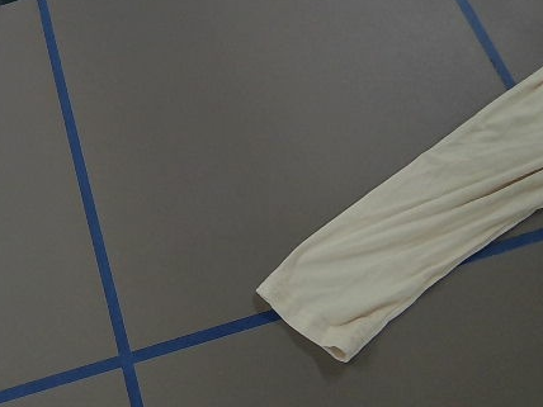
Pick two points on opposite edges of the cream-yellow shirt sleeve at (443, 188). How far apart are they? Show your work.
True size ≈ 9.0 cm
Opposite edges: (419, 156), (485, 245)
Apparent size = √((485 − 419)² + (245 − 156)²) = 111 px
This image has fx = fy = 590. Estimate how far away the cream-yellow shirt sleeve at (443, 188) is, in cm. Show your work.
Distance from the camera = focal length × true size ÷ apparent size = 590 × 9.0 ÷ 111 = 47.8 cm
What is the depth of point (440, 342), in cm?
45.8
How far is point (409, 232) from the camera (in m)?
0.484
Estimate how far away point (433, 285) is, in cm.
47.2
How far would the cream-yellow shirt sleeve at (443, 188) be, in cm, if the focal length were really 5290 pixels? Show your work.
Distance from the camera = focal length × true size ÷ apparent size = 5290 × 9.0 ÷ 111 = 428.9 cm
